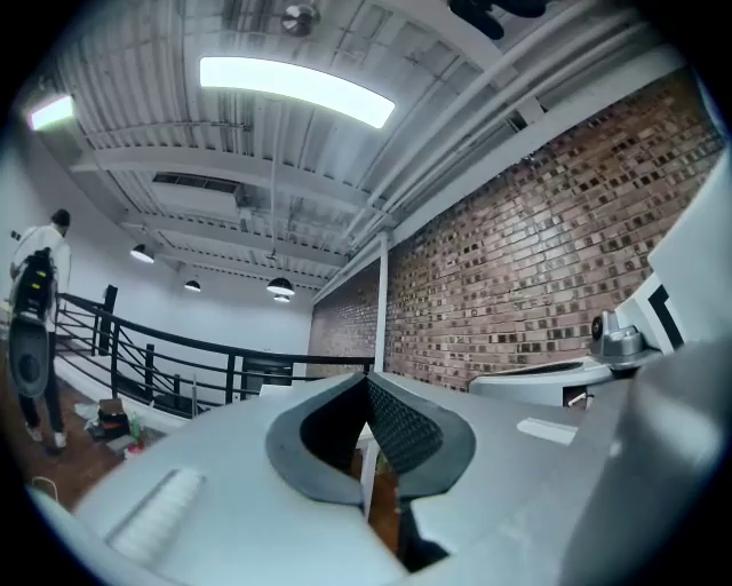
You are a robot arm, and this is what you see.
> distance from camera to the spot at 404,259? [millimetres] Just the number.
1978
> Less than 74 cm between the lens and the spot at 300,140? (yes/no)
no
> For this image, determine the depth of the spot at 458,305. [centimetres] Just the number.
123.3
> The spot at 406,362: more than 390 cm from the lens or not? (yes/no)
no
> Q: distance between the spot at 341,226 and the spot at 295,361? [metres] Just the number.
2.153
